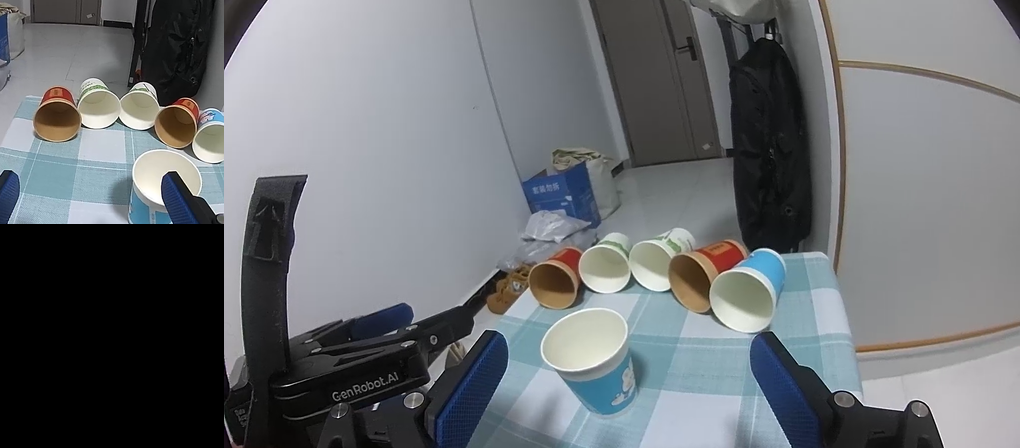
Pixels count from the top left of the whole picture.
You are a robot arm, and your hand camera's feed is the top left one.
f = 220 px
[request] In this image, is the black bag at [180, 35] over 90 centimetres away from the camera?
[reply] No
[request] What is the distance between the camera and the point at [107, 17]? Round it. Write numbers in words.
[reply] Two hundred fifty-two centimetres
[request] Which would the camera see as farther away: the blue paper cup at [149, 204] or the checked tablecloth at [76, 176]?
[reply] The checked tablecloth
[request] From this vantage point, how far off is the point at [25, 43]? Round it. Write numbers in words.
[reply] One hundred eighty-nine centimetres
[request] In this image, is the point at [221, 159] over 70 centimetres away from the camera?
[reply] No
